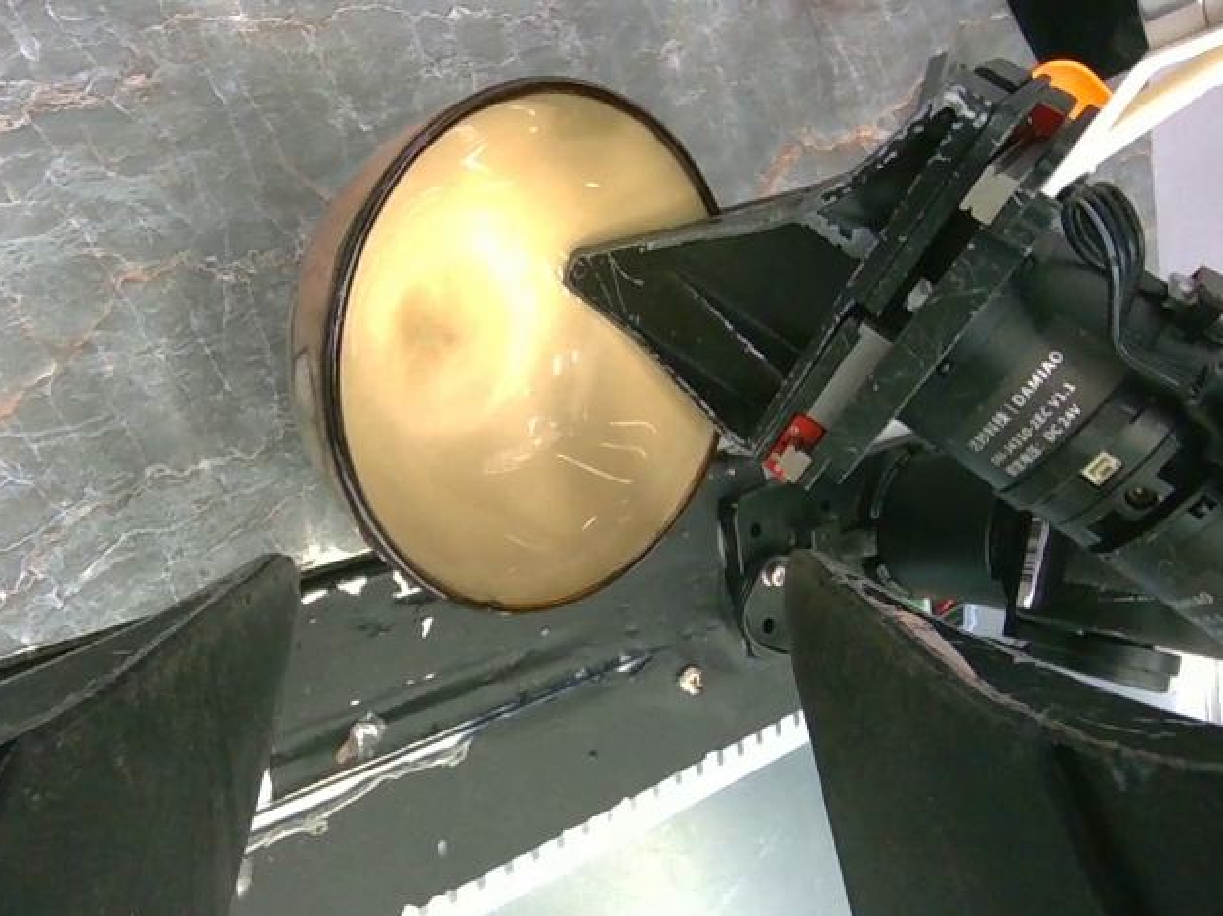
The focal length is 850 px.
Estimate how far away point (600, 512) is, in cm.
25.0
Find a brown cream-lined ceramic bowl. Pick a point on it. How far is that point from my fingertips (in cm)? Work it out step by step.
Where the fingertips would meet: at (537, 577), depth ≈ 14.9 cm
Brown cream-lined ceramic bowl: at (508, 438), depth ≈ 26.4 cm
Ahead = object depth − fingertip depth = 26.4 − 14.9 = 11.5 cm
Right of the fingertips ≈ -1.0 cm
Down from the fingertips ≈ -2.9 cm
Straight-line distance = √(ahead² + right² + down²) = √(11.5² + (-1.0)² + (-2.9)²) = 11.9 cm
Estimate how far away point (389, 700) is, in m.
0.269
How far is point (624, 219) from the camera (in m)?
0.238
